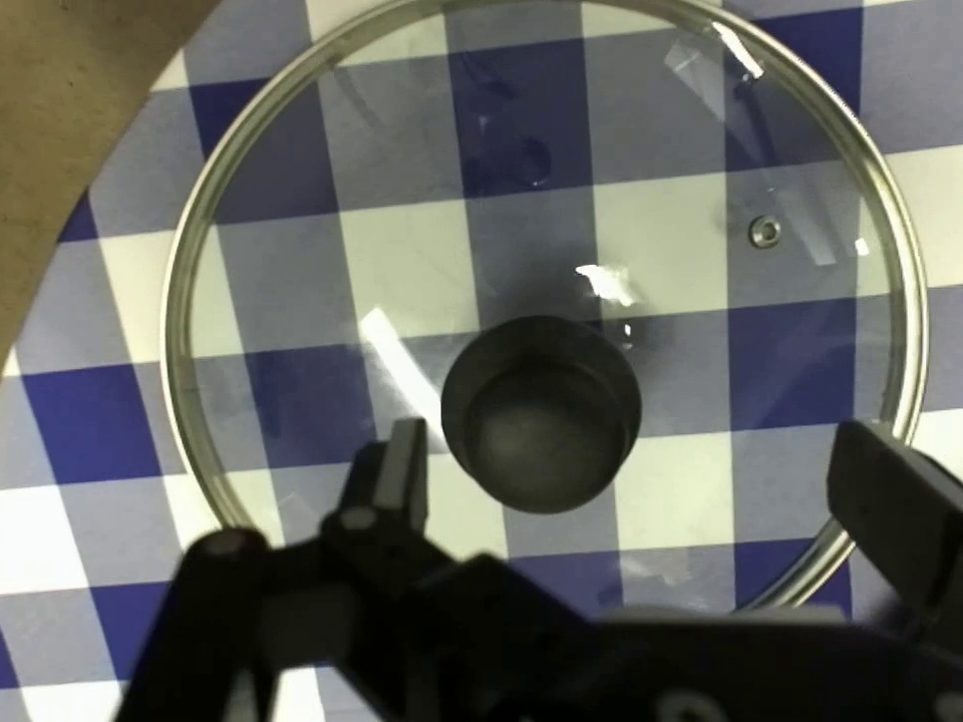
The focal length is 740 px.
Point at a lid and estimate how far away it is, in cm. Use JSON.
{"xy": [536, 129], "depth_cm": 22.2}
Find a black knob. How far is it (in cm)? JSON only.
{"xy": [542, 420], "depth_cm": 18.5}
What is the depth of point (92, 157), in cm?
97.8
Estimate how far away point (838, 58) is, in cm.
21.4
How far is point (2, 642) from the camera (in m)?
0.292
